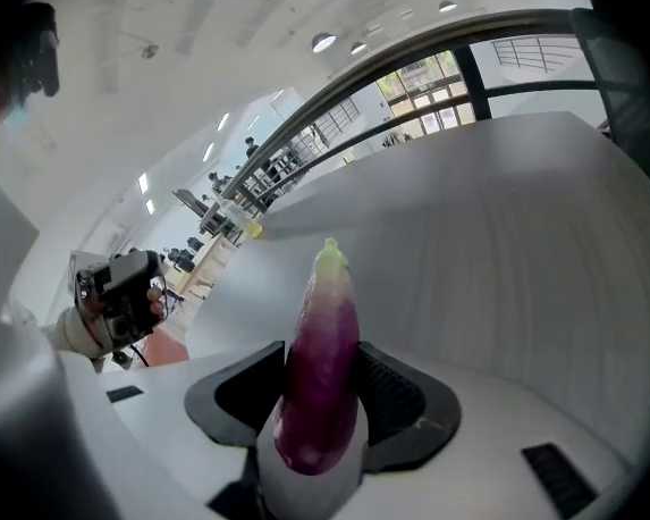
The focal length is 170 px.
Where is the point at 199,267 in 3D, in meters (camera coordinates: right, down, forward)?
(-1.350, 0.082, 1.582)

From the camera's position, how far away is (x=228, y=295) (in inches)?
19.47

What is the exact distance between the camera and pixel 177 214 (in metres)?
5.044

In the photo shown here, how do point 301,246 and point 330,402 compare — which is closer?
point 330,402

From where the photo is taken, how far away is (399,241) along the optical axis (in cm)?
23.2

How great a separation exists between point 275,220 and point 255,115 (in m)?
6.124

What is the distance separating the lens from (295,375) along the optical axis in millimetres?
86

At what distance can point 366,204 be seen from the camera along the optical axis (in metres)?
0.339

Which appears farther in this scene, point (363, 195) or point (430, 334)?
point (363, 195)

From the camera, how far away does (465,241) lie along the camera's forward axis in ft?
0.546

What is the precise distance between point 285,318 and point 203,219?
93.06 inches

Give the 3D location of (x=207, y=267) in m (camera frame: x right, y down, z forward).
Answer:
(-1.299, 0.083, 1.655)

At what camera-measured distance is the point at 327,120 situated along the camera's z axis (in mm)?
4768

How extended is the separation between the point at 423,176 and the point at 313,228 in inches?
10.56

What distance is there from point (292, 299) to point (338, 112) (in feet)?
22.536

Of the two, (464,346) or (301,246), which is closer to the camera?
(464,346)

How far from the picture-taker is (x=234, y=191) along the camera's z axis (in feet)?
4.041
